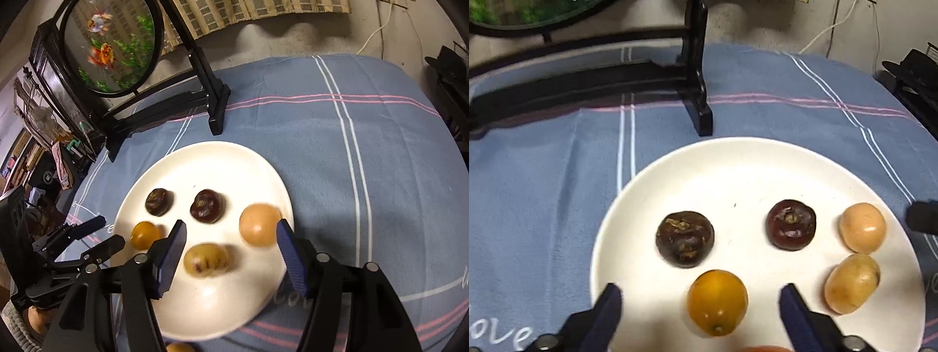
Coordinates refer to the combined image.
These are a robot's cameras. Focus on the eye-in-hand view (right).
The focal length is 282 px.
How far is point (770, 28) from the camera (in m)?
0.850
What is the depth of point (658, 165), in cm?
22.6
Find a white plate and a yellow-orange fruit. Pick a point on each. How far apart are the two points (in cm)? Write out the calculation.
White plate: at (736, 161), depth ≈ 25.5 cm
Yellow-orange fruit: at (716, 302), depth ≈ 15.1 cm
Offset across the image ≈ 10.0 cm
Depth offset = 25.5 - 15.1 = 10.4 cm
Straight-line distance = √(offset across the image² + depth offset²) = √(10.0² + 10.4²) = 14.4 cm
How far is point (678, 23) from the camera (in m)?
0.799
